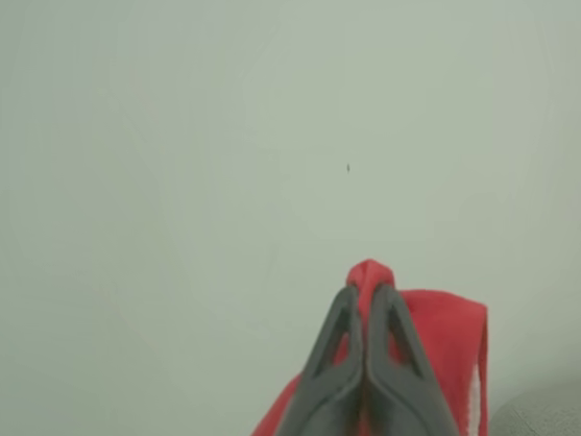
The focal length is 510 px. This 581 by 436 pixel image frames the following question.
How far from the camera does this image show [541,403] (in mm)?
601

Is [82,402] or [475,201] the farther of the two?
[475,201]

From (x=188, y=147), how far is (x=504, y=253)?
1.556 ft

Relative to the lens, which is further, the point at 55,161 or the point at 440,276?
the point at 440,276

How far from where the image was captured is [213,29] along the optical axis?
557mm

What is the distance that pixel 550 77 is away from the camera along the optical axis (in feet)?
2.249

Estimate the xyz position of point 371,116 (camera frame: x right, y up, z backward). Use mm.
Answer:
(101, 122, -627)

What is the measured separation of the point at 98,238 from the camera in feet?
1.855

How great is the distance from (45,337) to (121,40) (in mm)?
317

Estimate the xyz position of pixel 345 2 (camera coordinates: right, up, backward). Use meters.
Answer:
(0.064, 0.237, -0.590)

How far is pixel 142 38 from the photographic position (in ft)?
1.776

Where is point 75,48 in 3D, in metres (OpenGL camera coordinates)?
(-0.198, 0.157, -0.526)

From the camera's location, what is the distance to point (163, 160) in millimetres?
569

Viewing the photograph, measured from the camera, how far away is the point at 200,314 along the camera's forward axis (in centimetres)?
61.3

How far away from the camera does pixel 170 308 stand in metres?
0.601

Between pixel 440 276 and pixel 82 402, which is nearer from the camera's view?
pixel 82 402

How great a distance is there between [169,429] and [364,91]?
47.9 centimetres

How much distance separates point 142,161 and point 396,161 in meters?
0.301

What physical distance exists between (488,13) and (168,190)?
1.466 feet

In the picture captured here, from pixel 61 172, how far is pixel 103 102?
0.267 feet

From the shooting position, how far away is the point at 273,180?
608 mm
